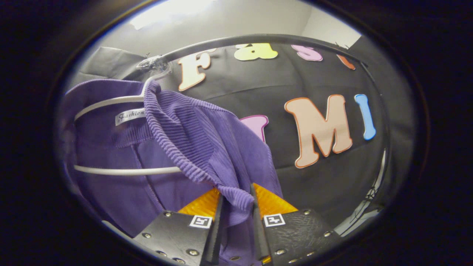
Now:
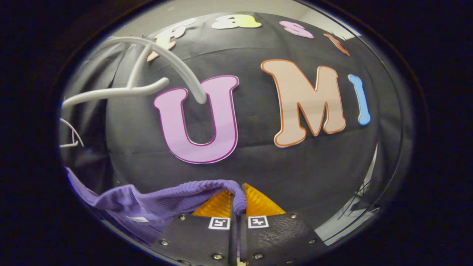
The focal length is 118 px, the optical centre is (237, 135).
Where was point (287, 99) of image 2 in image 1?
[304, 133]
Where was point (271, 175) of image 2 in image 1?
[292, 189]
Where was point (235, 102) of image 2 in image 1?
[266, 137]
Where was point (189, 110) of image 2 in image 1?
hidden
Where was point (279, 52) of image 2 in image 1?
[297, 88]
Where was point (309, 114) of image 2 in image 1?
[321, 140]
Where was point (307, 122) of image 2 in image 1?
[319, 147]
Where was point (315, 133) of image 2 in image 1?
[326, 155]
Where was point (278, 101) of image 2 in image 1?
[298, 134]
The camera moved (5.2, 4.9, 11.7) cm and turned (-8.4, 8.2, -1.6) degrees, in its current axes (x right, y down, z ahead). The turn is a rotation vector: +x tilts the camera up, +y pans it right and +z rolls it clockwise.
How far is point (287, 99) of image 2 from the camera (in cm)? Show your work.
Match in image 1: (304, 133)
Lens distortion: too large to triangulate
Depth: about 30.0 cm
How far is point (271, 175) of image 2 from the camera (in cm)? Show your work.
Match in image 1: (292, 189)
Lens distortion: too large to triangulate
Depth: about 33.7 cm
